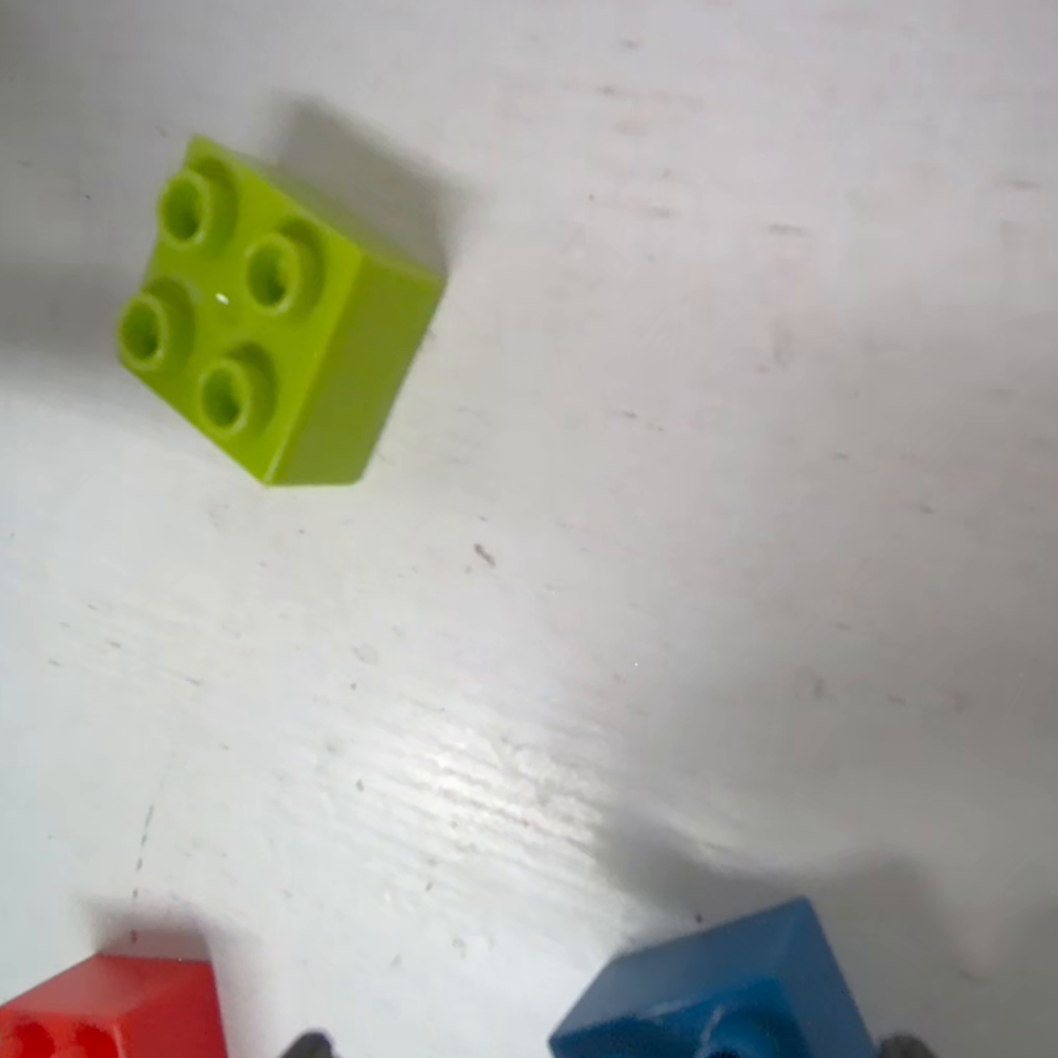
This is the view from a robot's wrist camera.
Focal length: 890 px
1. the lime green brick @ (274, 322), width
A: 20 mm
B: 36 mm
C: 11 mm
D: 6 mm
B
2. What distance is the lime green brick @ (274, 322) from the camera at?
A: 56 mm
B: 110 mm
B
